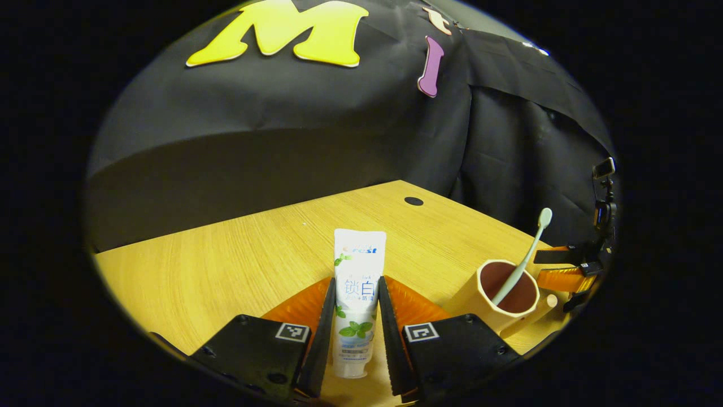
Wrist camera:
distance camera to the toothpaste tube at (357, 294): 12.8 centimetres
distance from camera to the spot at pixel (243, 260): 21.0 centimetres
the spot at pixel (499, 286) camera distance: 12.7 centimetres
range to the spot at pixel (291, 229): 30.0 centimetres
the spot at pixel (250, 132) depth estimate: 22.9 centimetres
